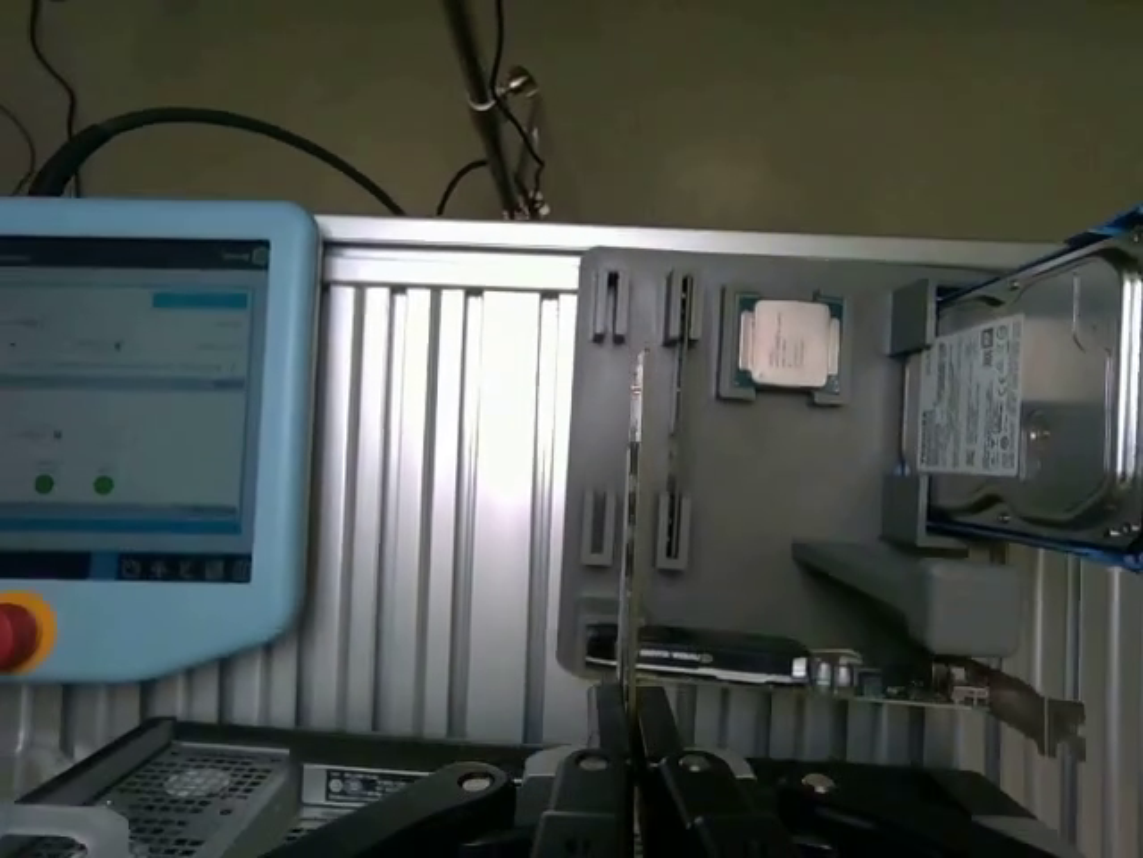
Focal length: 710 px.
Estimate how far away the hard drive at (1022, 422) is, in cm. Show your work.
True size ≈ 10.3 cm
Edges: (1022, 270), (1022, 540)
Size in the image = 540 - 270 = 270 px
Depth = focal length · true size / size in the image = 710 · 10.3 / 270 = 27.1 cm
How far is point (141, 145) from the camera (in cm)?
123.8
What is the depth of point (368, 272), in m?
0.368
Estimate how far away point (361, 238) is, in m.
0.369
